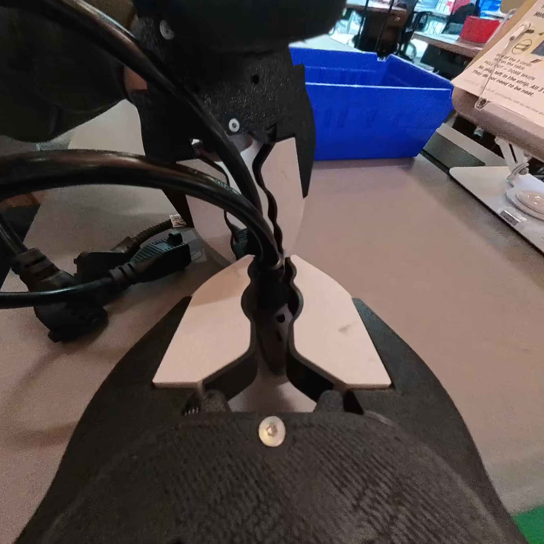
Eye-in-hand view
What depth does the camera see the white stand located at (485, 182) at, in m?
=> 0.380 m
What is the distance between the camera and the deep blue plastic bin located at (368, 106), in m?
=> 0.314 m
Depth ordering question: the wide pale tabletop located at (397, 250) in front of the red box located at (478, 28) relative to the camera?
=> yes
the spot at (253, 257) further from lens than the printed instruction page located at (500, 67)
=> no
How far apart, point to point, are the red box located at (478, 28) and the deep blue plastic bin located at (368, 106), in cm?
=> 222.9 cm
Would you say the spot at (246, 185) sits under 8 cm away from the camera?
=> no
